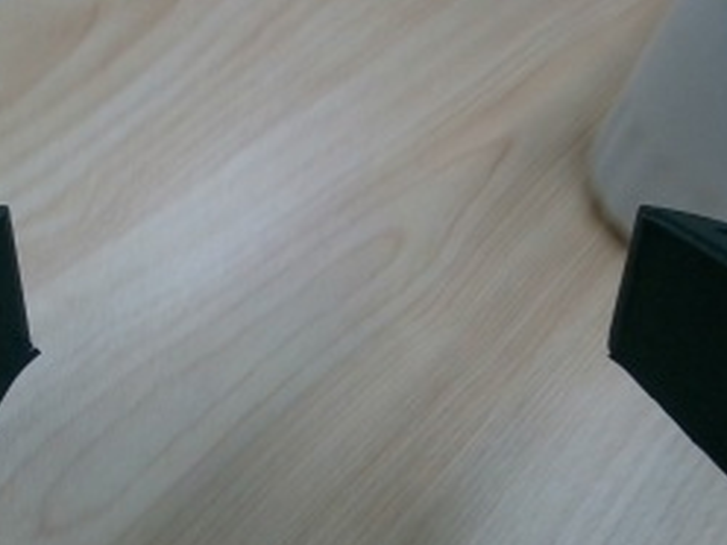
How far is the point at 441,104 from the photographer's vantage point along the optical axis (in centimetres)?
19.5

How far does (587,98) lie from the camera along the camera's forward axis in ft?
0.675

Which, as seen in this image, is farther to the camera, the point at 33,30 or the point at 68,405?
the point at 33,30

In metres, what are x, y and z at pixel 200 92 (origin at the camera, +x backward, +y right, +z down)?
(-0.183, -0.048, -0.054)

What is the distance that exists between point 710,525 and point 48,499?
0.429 ft

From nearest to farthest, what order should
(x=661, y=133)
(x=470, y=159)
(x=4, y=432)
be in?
1. (x=4, y=432)
2. (x=661, y=133)
3. (x=470, y=159)

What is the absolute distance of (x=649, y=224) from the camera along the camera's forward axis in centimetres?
9.0

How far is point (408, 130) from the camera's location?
18.7 centimetres

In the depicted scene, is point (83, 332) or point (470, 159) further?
point (470, 159)

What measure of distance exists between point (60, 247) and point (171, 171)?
0.036 m

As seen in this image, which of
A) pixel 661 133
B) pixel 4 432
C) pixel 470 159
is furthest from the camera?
pixel 470 159

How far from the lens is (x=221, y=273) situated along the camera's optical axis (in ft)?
0.492

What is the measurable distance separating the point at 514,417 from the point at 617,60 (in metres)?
0.136

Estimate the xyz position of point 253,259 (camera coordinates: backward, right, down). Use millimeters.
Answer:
(-154, -27, -3)

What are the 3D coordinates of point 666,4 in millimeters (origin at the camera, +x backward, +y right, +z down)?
(-242, 108, -97)

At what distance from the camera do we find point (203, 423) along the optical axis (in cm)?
13.0

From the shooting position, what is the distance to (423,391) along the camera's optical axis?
0.143m

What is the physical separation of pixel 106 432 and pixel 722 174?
0.447 feet

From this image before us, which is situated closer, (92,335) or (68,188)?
(92,335)

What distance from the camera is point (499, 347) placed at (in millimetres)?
152

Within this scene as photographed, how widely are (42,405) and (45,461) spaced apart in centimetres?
1.2

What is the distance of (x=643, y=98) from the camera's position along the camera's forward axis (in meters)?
0.152

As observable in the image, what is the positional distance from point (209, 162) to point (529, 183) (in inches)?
3.46
